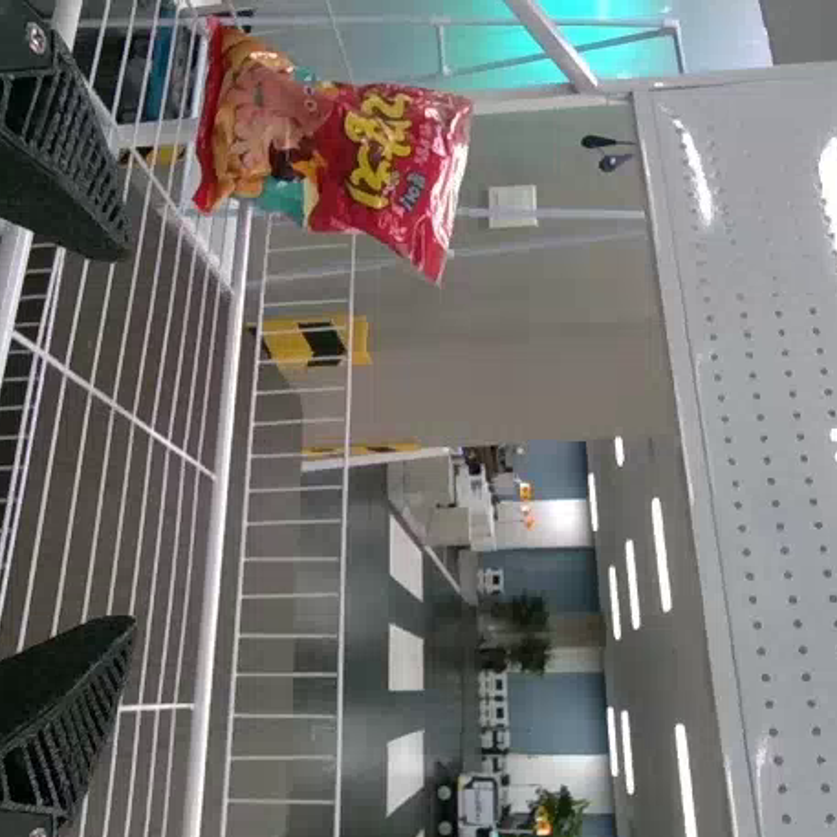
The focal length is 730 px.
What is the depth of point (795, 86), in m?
0.60
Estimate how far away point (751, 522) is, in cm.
48.8
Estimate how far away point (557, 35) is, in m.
0.57
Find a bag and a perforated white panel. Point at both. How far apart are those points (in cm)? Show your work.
Bag: at (332, 149), depth ~ 54.4 cm
Perforated white panel: at (832, 460), depth ~ 49.7 cm
Offset across the image ~ 42.2 cm
Depth offset = 54.4 - 49.7 = 4.7 cm
Total distance = sqrt(offset across the image**2 + depth offset**2) = sqrt(42.2**2 + 4.7**2) = 42.5 cm
